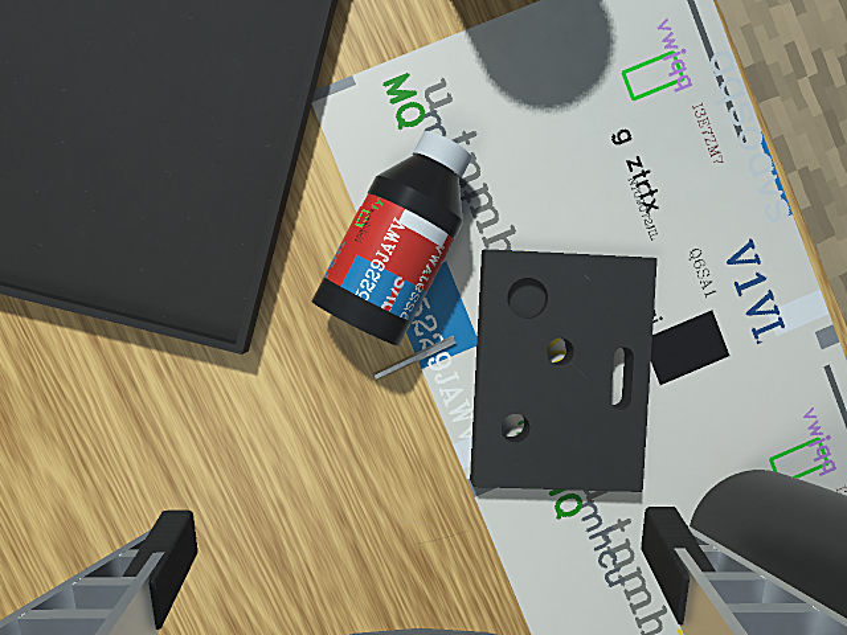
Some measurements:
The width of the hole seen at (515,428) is 1.7 cm.
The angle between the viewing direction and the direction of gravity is 4 deg.
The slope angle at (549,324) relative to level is 0 deg.
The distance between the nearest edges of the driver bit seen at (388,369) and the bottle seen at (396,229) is 1.7 cm.
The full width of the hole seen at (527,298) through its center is 2.4 cm.
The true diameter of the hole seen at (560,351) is 1.6 cm.
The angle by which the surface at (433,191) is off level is 34 deg.
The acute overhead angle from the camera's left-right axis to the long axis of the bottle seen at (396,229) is 63 deg.
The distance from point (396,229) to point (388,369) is 9.2 cm.
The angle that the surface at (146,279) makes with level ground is 0 deg.
